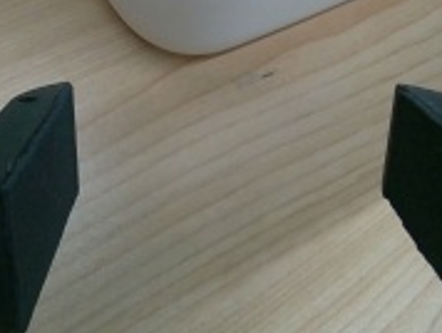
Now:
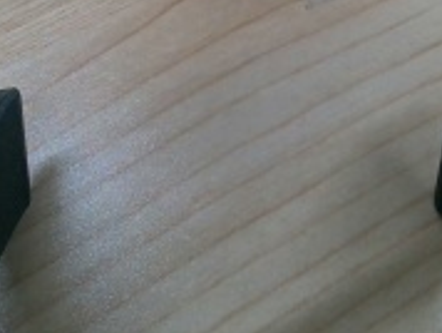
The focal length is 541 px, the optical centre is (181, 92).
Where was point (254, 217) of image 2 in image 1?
[202, 207]
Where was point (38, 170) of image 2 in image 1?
[81, 173]
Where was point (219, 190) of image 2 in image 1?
[183, 191]
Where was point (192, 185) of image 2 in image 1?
[168, 188]
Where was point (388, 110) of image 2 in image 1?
[278, 151]
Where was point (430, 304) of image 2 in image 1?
[291, 256]
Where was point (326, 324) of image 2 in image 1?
[237, 264]
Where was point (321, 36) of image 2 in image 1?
[244, 105]
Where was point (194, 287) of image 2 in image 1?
[169, 243]
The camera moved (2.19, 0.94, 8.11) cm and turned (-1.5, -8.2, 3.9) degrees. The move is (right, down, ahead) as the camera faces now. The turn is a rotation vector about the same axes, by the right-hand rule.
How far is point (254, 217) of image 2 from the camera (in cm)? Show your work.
Same point in image 1: (202, 207)
Lens distortion: small
With the camera's turn undone = (202, 207) rotated by (1.5, 8.2, -3.9) degrees = (288, 190)
Parallax in x = 288 − 254 = 34 px
Pixels from centre = 288 − 181 = 107 px
Depth = (focal length × move right − pixels from centre × move ahead) ÷ parallax = (541 × 2.19 − 107 × 8.11) ÷ 34 = (1184.79 − 867.77) ÷ 34 = 317.02 ÷ 34 = 9.3 cm
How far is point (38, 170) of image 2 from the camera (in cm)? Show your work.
Same point in image 1: (81, 173)
Lens distortion: small
With the camera's turn undone = (81, 173) rotated by (1.5, 8.2, -3.9) degrees = (165, 161)
Parallax in x = 165 − 38 = 127 px
Pixels from centre = 165 − 181 = -16 px
Depth = (focal length × move right − pixels from centre × move ahead) ÷ parallax = (541 × 2.19 − (-16) × 8.11) ÷ 127 = (1184.79 − (-129.76)) ÷ 127 = 1314.55 ÷ 127 = 10.4 cm
